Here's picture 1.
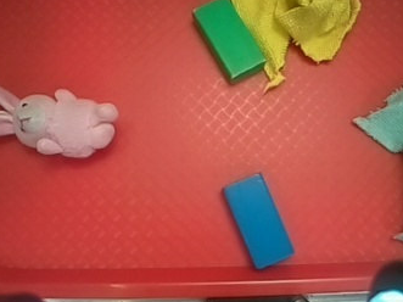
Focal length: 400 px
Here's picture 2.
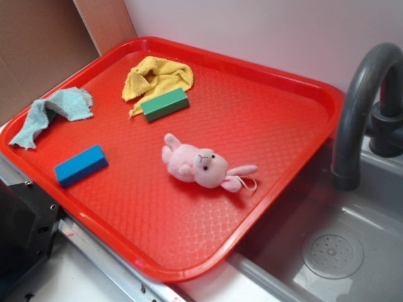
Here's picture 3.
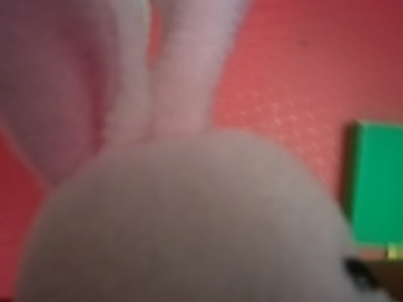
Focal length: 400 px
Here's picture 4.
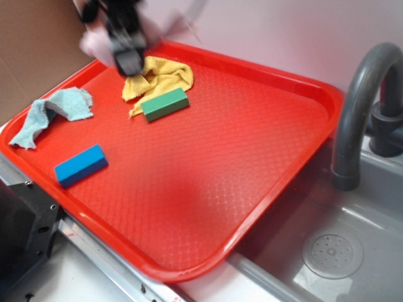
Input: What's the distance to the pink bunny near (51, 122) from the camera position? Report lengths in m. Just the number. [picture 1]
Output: 0.269
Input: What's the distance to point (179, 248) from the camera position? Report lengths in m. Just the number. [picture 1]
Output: 0.287
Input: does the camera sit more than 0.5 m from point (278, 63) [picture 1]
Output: No
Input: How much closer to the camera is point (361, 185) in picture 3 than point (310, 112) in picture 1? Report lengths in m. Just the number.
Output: 0.098
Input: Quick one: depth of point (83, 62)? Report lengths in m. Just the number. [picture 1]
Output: 0.308
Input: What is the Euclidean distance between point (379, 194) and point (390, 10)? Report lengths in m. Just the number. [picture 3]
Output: 0.095
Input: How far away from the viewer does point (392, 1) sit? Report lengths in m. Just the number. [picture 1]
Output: 0.302
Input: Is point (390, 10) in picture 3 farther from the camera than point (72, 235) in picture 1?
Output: No
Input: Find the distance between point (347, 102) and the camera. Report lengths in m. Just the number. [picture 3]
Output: 0.204
